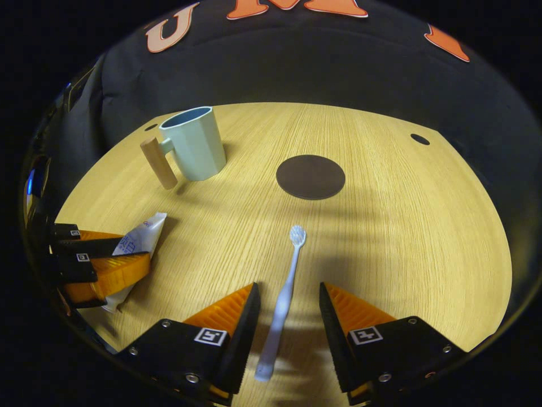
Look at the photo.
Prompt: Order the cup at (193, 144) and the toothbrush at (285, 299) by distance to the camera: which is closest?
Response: toothbrush

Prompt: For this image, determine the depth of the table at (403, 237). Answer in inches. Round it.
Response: 7

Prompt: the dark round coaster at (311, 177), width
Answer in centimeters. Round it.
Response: 9

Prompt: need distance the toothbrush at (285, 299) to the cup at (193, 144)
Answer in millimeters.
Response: 216

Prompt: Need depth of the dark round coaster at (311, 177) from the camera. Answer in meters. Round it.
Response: 0.23

